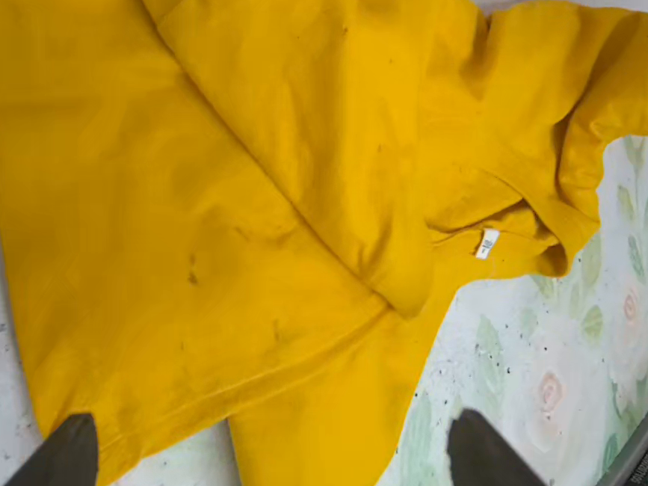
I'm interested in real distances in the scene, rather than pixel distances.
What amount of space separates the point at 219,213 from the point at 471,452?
0.103 m

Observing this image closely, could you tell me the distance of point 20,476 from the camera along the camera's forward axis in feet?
0.256

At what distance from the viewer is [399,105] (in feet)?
0.594

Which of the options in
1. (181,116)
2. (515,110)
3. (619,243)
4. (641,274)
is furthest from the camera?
(641,274)

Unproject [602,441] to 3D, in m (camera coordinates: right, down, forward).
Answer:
(0.200, 0.130, 0.417)

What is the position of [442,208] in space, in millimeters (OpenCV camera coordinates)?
(59, -18, 263)

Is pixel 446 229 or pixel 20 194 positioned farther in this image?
pixel 446 229

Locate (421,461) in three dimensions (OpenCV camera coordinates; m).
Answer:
(0.045, 0.097, 0.271)

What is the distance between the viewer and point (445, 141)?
0.252m

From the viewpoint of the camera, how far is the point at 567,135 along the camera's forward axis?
330 millimetres

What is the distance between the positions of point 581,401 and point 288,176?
0.315m

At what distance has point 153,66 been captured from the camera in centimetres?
15.1

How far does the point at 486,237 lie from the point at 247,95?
166 mm

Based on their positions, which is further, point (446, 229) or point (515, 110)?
point (515, 110)

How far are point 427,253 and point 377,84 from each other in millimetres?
72

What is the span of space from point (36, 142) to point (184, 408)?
0.297 ft

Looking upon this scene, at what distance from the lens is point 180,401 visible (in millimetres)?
167

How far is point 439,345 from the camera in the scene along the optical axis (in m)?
0.281

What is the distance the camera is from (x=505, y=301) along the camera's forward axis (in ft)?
1.072

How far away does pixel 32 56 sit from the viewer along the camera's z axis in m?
0.134

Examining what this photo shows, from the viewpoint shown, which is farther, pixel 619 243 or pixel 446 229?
pixel 619 243

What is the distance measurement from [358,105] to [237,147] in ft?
0.140

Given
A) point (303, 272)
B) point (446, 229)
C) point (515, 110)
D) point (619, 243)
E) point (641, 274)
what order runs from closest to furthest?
point (303, 272) → point (446, 229) → point (515, 110) → point (619, 243) → point (641, 274)
